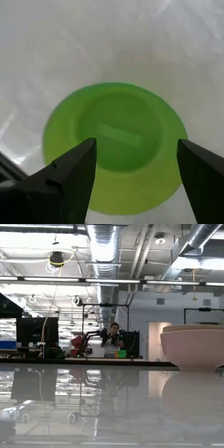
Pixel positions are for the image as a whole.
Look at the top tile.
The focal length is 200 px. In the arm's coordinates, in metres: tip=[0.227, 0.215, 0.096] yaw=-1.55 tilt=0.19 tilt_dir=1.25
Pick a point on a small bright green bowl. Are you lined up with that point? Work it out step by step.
Small bright green bowl: at (113, 140)
Going straight down, the gripper lands at: (143, 103)
Offset right in the picture ≈ -0.030 m
Offset up in the picture ≈ -0.041 m
Picture right, in the arm's axes = (cos(yaw), sin(yaw)) = (cos(-1.55), sin(-1.55)) = (0.021, -1.000)
Picture up, in the arm's axes = (-sin(yaw), cos(yaw)) = (1.000, 0.021)
Move = offset right × picture right + offset up × picture up = -0.030 × (0.021, -1.000) + (-0.041) × (1.000, 0.021) = (-0.042, 0.029) m
Target = tip + move = (0.227, 0.215) + (-0.042, 0.029) = (0.185, 0.244) m
Distance to move = √((-0.042)² + 0.029²) = 0.051 m
Lined up (within 0.02 m)? 0.051 ≥ 0.02, so no
